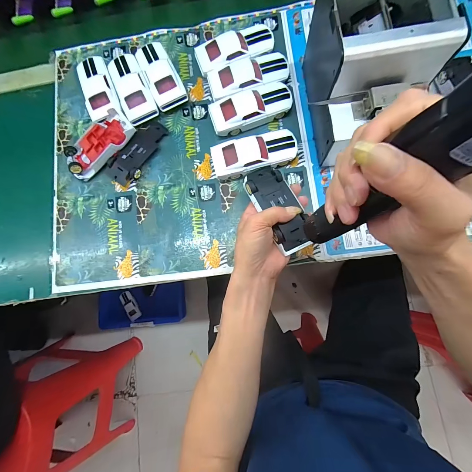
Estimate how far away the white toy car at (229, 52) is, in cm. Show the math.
Opposite edges: (196, 60), (273, 33)
Actual size: about 13.6 cm
Size in the image = sqrt((273 - 196)^2 + (60 - 33)^2) = 82 px
Focal length: about 240 px
Distance from the camera = focal length * actual size / size in the image = 240 * 13.6 / 82 = 39.8 cm
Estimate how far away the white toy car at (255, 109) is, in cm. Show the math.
Opposite edges: (211, 122), (292, 94)
Actual size: about 13.5 cm
Size in the image = sqrt((292 - 211)^2 + (122 - 94)^2) = 86 px
Distance from the camera = focal length * actual size / size in the image = 240 * 13.5 / 86 = 37.7 cm
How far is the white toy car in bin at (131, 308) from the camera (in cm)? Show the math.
Opposite edges: (124, 291), (137, 319)
Actual size: about 13.6 cm
Size in the image = sqrt((137 - 124)^2 + (319 - 291)^2) = 31 px
Distance from the camera = focal length * actual size / size in the image = 240 * 13.6 / 31 = 105.3 cm
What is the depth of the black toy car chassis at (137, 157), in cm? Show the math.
Opposite edges: (155, 121), (115, 181)
Actual size: about 12.0 cm
Size in the image = sqrt((155 - 115)^2 + (181 - 121)^2) = 72 px
Distance from the camera = focal length * actual size / size in the image = 240 * 12.0 / 72 = 40.0 cm
